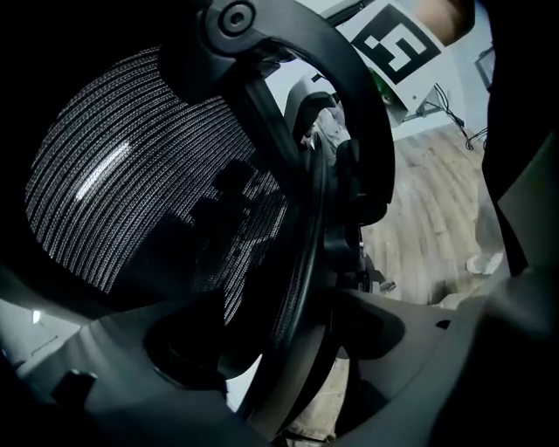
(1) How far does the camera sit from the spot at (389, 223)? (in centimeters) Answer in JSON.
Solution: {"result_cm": 92.3}
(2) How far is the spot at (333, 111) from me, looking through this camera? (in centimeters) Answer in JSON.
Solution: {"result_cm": 80.6}
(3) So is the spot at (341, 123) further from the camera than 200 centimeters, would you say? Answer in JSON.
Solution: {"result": false}
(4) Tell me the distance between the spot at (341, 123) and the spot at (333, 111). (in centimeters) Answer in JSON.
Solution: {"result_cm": 11.6}
